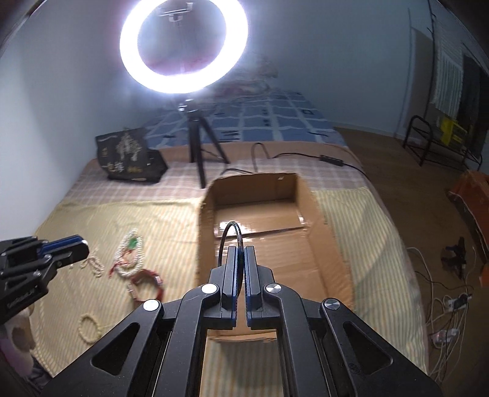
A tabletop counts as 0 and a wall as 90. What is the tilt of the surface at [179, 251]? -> roughly 0°
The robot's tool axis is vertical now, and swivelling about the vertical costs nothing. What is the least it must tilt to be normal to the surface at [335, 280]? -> roughly 81°
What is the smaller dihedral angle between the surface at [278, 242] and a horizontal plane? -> roughly 2°
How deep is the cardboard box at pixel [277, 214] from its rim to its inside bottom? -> roughly 2 inches
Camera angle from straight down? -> roughly 48°
